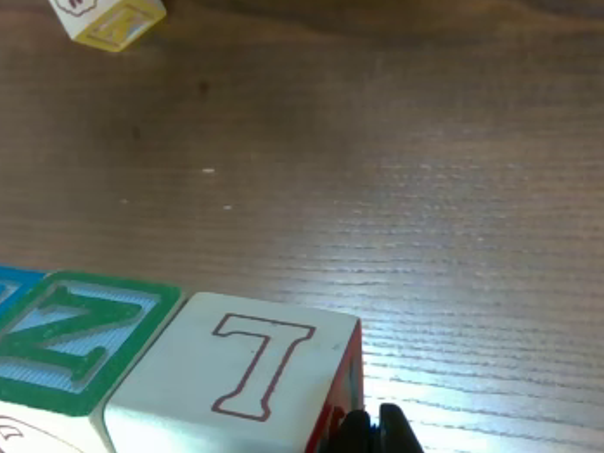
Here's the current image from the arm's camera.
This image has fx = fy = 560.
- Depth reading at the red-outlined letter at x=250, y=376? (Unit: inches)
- 3.2 inches
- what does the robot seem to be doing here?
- it seems to be lining up letter blocks in a row.
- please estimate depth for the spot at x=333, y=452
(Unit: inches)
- 3.0 inches
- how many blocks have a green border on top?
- just one
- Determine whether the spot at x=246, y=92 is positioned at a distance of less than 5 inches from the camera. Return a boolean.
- false
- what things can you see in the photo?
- letter blocks, a wooden table and a bit of the black gripper
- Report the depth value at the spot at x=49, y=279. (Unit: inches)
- 4.2 inches
